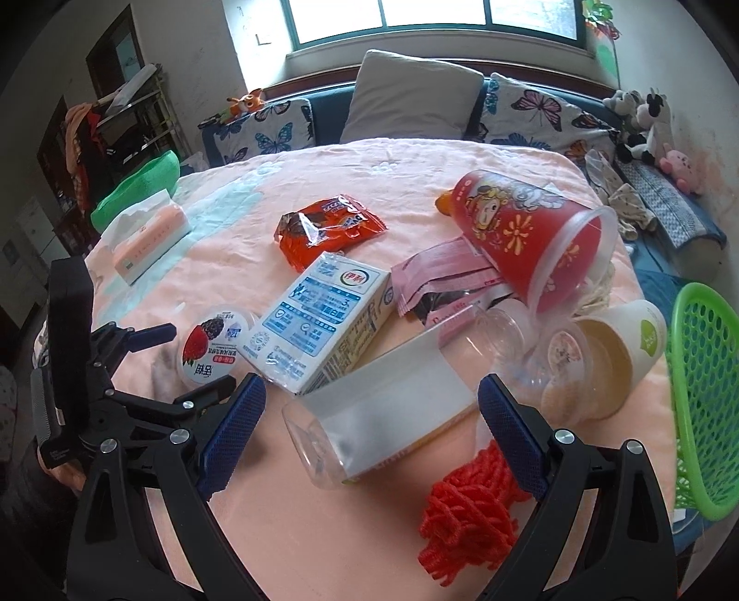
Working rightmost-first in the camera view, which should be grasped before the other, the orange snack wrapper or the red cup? the red cup
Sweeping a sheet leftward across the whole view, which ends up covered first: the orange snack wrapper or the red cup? the red cup
